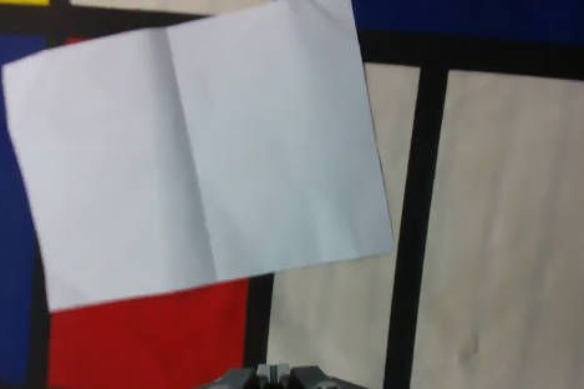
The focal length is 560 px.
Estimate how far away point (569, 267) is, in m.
0.396
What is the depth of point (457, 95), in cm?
39.6
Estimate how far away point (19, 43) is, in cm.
43.0
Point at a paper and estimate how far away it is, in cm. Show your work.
Position in the image: (193, 132)
Opposite edges: (25, 182), (370, 120)
Span in the image = √((370 - 25)² + (182 - 120)²) = 351 px
True span ≈ 26.9 cm
Distance = focal length × true span / span in the image = 560 × 26.9 / 351 = 42.9 cm
